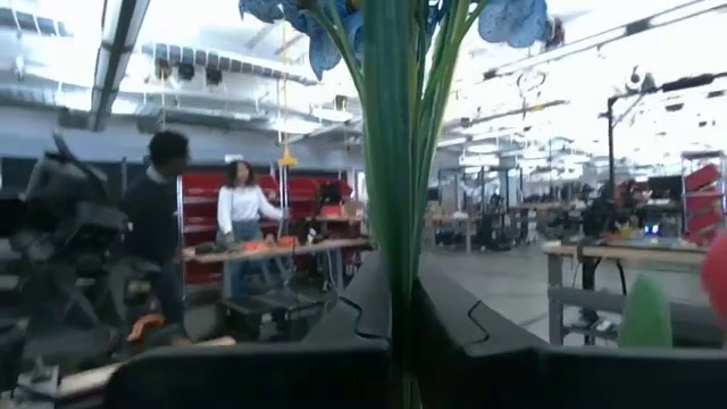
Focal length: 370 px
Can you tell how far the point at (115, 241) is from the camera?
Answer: 1.4 ft
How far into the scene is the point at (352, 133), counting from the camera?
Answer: 14.9 ft
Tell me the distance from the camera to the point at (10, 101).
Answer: 10.9 ft
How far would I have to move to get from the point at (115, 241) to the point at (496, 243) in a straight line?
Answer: 16.1 ft
